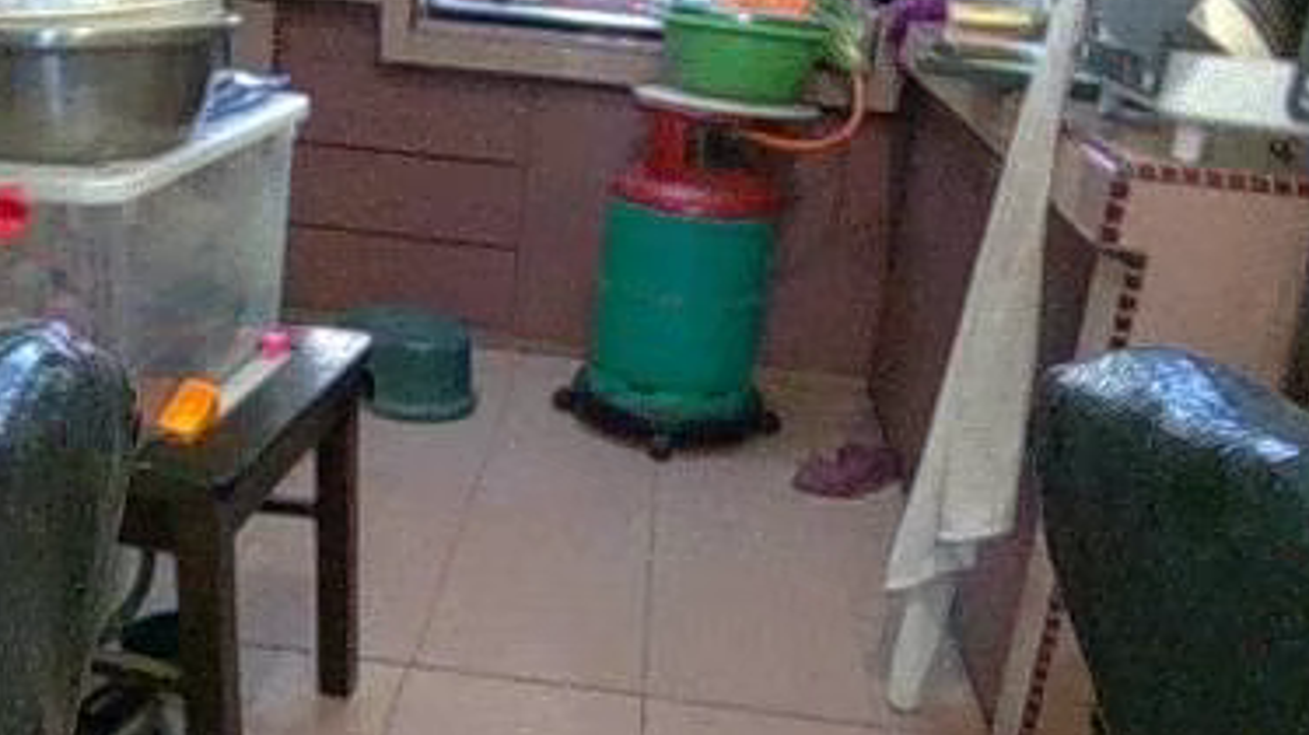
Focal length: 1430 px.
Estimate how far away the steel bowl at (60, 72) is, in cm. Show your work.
True size ~ 10.8 cm
Edge pixels: (59, 162), (61, 22)
Apparent size = sqrt((61 - 59)**2 + (162 - 22)**2) = 140 px
Depth = focal length * true size / apparent size = 1430 * 10.8 / 140 = 110.3 cm
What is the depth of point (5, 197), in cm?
101.0
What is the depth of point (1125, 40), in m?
1.237
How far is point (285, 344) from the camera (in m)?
1.377
